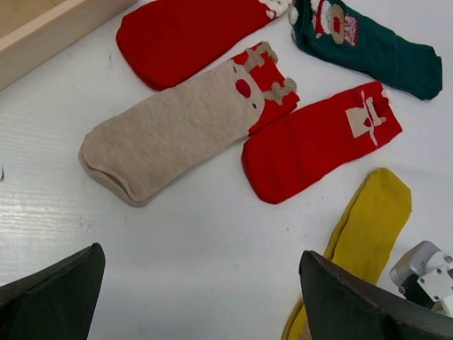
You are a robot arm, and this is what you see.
In a left-right flipped copy of this picture, which side would the mustard sock at pixel (375, 217) be on relative to the beige sock at pixel (134, 153), right or left?
[A] right
[B] left
-> [B]
If you slide a sheet of paper down over the printed photo from its top edge, which of the dark green sock at pixel (334, 33) or the beige sock at pixel (134, 153) gets hidden first?
[A] the dark green sock
[B] the beige sock
-> [A]
For someone facing the lens head-on, which arm, right or left, could reach the mustard sock at pixel (375, 217) without crossing their body?
[A] right
[B] left
-> [B]
If image x increased to the left instead, would the x of the beige sock at pixel (134, 153) minus the x of the dark green sock at pixel (334, 33) be negative or positive?
[A] negative
[B] positive
-> [B]
Coming at the dark green sock at pixel (334, 33) from the side nearest the gripper: is that from the right or left in the image?
[A] left
[B] right
-> [A]
